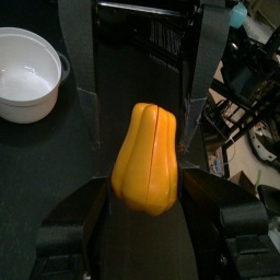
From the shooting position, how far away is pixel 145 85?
0.476 meters

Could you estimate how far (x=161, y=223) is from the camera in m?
0.326

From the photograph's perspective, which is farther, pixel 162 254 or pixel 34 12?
pixel 34 12

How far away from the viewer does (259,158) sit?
181.0 cm

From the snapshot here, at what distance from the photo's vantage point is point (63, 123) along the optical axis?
0.335 metres

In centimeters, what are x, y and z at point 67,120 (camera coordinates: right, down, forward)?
(-14.6, -3.1, 34.0)

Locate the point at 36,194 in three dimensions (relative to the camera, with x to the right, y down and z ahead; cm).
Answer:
(-16.4, 6.3, 26.9)

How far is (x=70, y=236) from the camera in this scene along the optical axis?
0.069 m

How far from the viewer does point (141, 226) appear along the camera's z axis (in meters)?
0.309

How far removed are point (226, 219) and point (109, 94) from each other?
37.5 cm

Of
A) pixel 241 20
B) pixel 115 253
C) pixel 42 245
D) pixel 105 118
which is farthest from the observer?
pixel 241 20

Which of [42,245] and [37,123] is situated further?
[37,123]

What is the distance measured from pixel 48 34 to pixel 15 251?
36.8 cm

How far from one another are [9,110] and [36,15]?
0.257m

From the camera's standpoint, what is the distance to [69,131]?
0.333 m

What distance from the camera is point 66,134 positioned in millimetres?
328

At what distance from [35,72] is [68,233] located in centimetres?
35.3
